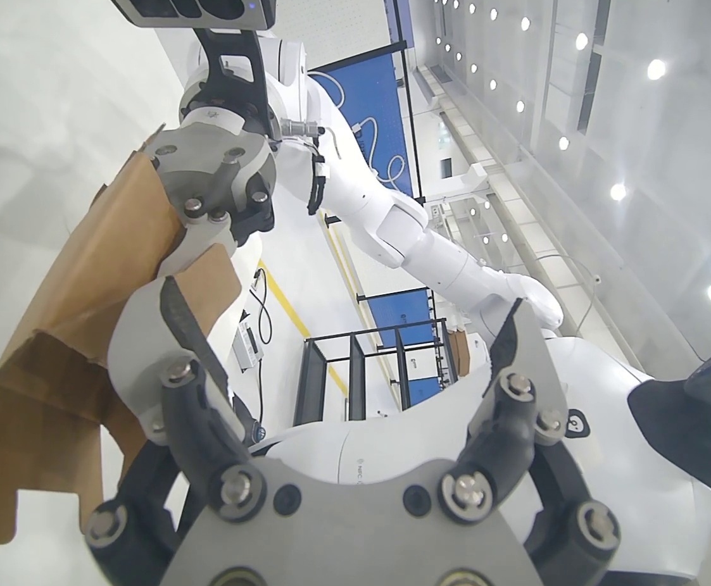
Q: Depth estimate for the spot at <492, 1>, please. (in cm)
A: 453.1 cm.
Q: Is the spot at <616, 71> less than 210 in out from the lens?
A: Yes.
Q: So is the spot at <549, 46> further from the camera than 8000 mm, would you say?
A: No.
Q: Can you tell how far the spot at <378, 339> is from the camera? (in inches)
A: 164.7 in.
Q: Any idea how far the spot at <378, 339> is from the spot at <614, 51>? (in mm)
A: 4323 mm.
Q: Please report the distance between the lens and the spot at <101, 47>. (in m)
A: 0.330 m.
